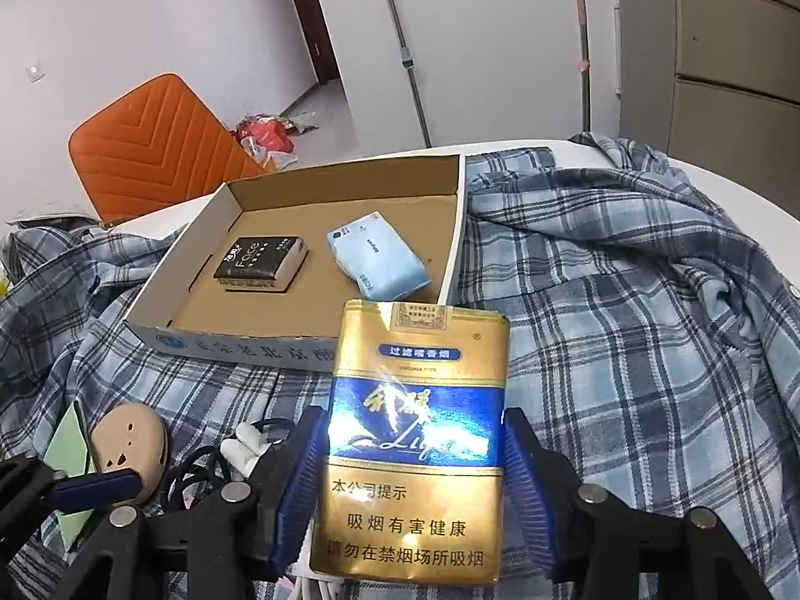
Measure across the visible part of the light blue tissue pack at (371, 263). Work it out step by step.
Physical span ≈ 4.0 cm
Opposite edges: (352, 278), (402, 240)
Span in the image = √((402 − 352)² + (278 − 240)²) = 63 px
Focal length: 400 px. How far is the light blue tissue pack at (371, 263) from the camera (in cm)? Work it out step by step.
Distance from the camera = focal length × physical span / span in the image = 400 × 4.0 / 63 = 25.4 cm
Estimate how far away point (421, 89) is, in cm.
120.5
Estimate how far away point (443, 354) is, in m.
0.119
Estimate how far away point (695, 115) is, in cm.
65.4
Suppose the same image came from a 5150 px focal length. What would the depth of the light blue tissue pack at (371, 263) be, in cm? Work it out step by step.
Distance from the camera = focal length × physical span / span in the image = 5150 × 4.0 / 63 = 327.0 cm
